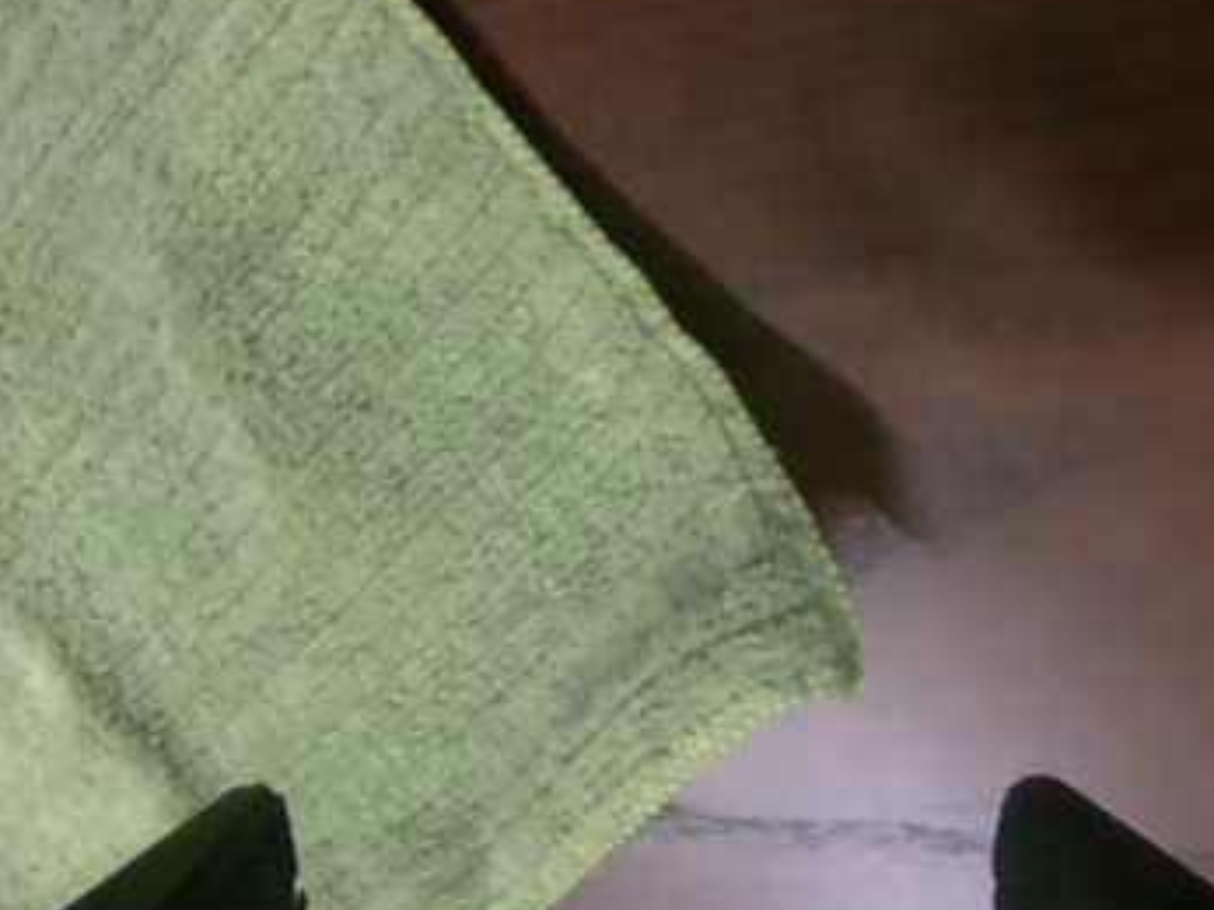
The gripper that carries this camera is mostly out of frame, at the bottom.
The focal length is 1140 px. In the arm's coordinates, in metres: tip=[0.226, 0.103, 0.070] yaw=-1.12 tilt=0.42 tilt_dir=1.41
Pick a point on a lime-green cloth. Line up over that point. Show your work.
Lime-green cloth: pixel (138, 449)
Where the gripper would land: (788, 641)
Gap right in the image ≈ -0.132 m
Gap up in the image ≈ 0.013 m
Image right, in the arm's axes = (cos(yaw), sin(yaw)) = (cos(-1.12), sin(-1.12)) = (0.436, -0.900)
Image up, in the arm's axes = (-sin(yaw), cos(yaw)) = (0.900, 0.436)
Move = gap right × image right + gap up × image up = -0.132 × (0.436, -0.900) + 0.013 × (0.900, 0.436) = (-0.046, 0.124) m
New position = tip + move = (0.226, 0.103) + (-0.046, 0.124) = (0.180, 0.227) m
Distance to move = √((-0.046)² + 0.124²) = 0.132 m
Lined up already (within 0.02 m)? 0.132 ≥ 0.02, so no
